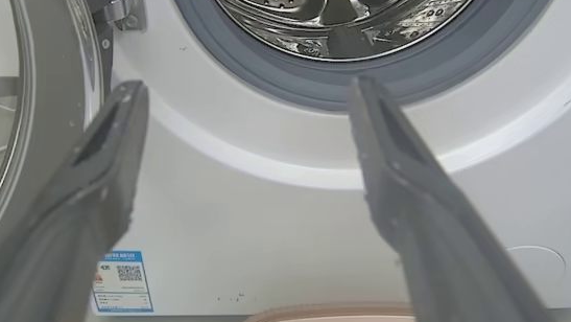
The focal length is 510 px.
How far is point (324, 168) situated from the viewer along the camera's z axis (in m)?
0.535

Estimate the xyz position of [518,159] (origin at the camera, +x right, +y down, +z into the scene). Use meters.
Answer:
(0.224, -0.003, 0.517)

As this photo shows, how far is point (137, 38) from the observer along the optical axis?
1.463 ft

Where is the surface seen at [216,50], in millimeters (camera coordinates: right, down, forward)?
(-64, -99, 456)

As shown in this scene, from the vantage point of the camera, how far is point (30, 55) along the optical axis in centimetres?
29.1

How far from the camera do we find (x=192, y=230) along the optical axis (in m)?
0.569

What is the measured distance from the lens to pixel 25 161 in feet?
1.076

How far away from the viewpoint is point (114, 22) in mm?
437

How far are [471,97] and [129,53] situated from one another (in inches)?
12.67

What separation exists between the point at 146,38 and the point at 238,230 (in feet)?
0.760

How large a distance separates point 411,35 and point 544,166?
0.601 ft

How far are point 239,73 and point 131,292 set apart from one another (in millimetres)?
316

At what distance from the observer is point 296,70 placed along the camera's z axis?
492 mm

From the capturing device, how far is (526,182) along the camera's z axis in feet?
1.761

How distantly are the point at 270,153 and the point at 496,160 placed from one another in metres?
0.219

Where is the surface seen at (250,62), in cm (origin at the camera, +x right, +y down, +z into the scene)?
(-3.4, -9.1, 46.9)

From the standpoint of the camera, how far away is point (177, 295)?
0.636 metres
